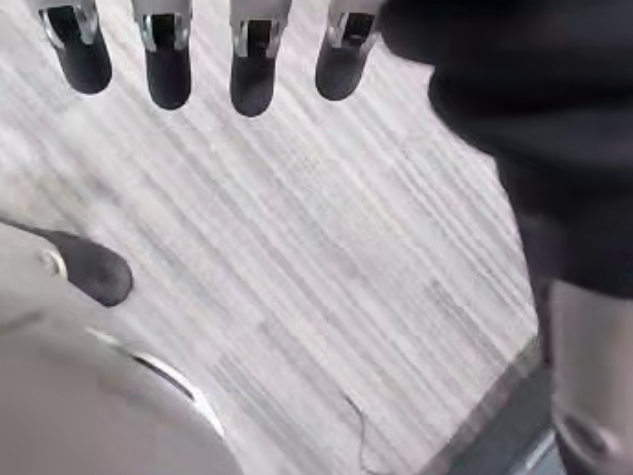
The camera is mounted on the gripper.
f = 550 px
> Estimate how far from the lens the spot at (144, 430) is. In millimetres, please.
Approximately 160 millimetres.
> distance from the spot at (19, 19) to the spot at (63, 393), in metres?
Approximately 0.515 metres.
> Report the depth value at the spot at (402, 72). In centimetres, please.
Approximately 66.5 centimetres.
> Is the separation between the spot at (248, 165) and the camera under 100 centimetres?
Yes.
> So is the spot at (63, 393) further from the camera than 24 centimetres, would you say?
No.
